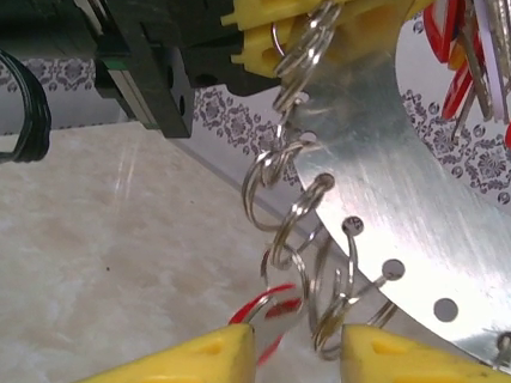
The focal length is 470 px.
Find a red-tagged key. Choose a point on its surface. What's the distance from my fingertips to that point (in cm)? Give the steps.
Where the fingertips would meet: pixel (300, 346), depth ≈ 9.3 cm
Red-tagged key: pixel (444, 14), depth ≈ 13.2 cm
Forward = object depth − fingertip depth = 13.2 − 9.3 = 3.9 cm
Right of the fingertips ≈ 4.1 cm
Down from the fingertips ≈ -7.9 cm
Straight-line distance = √(forward² + right² + down²) = √(3.9² + 4.1² + (-7.9)²) = 9.7 cm
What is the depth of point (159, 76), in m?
0.120
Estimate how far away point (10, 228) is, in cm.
48.3
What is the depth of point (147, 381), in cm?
7.0
